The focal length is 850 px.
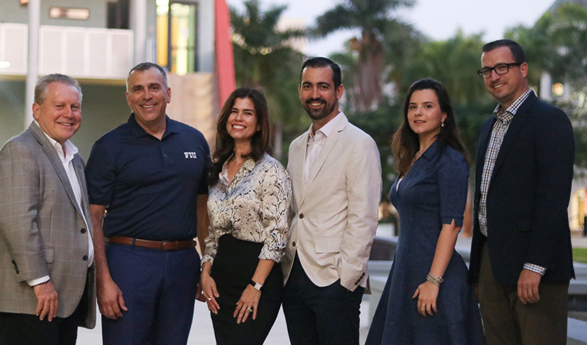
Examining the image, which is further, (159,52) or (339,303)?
(159,52)

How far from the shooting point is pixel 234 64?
4260cm

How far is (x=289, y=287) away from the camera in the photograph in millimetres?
4852

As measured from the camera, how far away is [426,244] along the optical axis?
4.68 m

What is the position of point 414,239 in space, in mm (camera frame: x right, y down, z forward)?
(671, 371, 4718)

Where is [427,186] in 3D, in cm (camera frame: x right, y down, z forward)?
(73, 8, 468)

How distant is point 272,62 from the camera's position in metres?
43.4

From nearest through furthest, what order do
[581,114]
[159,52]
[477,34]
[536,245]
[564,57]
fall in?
[536,245] → [159,52] → [581,114] → [564,57] → [477,34]

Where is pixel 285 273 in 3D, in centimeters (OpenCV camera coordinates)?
(-5, 58, 486)

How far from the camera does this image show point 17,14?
72.9ft

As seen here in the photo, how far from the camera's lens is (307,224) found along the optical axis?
480 cm

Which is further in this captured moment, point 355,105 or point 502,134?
point 355,105

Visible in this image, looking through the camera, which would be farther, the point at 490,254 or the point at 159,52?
the point at 159,52

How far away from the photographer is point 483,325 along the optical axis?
5.27 meters

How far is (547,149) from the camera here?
4.44 meters

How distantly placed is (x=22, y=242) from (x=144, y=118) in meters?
1.06

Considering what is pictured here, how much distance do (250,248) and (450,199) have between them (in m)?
1.13

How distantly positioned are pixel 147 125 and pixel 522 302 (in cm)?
234

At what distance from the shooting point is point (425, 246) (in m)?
4.68

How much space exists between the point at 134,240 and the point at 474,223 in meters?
1.96

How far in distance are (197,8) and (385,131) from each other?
16.1 metres

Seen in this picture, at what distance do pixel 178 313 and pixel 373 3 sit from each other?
3973cm

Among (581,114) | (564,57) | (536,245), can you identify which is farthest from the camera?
(564,57)
